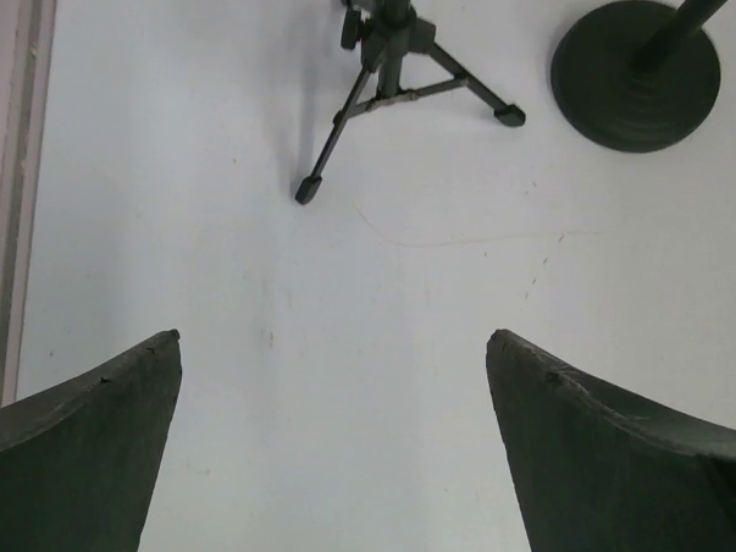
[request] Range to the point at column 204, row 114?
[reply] 36.9 centimetres.
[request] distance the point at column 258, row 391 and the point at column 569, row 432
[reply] 26.9 centimetres.
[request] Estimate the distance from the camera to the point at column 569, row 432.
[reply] 9.9 centimetres.
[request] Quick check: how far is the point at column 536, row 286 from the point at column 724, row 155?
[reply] 16.1 centimetres.
